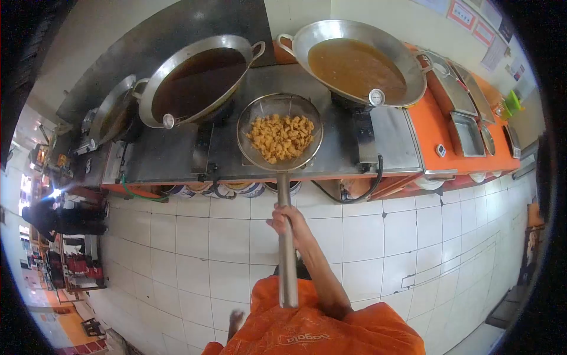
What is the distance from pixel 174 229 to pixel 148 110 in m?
1.330

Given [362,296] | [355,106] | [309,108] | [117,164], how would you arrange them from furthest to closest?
[362,296] > [117,164] > [355,106] > [309,108]

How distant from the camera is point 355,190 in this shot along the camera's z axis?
123.0 centimetres

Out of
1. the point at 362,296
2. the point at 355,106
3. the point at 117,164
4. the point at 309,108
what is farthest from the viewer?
the point at 362,296

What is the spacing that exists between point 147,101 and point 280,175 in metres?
0.717

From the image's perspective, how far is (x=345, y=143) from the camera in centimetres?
71.6

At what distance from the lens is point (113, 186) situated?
1.590 m

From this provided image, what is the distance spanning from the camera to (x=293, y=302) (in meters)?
0.277

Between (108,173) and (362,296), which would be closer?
(108,173)

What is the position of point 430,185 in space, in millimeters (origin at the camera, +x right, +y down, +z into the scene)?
(1081, 60, 886)

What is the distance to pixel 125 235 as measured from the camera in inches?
63.08

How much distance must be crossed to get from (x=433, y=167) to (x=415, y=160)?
0.119m

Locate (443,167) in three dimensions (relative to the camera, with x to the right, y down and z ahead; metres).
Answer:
(0.864, -0.045, 0.601)

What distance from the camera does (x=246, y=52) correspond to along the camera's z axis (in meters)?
0.599

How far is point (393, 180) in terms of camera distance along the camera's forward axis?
2.912ft

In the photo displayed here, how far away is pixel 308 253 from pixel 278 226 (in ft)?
0.328

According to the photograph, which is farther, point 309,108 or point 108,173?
point 108,173

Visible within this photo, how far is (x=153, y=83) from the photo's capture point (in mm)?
660

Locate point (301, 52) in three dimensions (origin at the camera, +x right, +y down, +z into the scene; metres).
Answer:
(0.112, -0.471, 0.564)

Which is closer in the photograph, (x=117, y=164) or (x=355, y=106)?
(x=355, y=106)

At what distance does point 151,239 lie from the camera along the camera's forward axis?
157.8 cm

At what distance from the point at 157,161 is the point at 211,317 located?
1.529 meters

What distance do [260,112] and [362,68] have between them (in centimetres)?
45.7
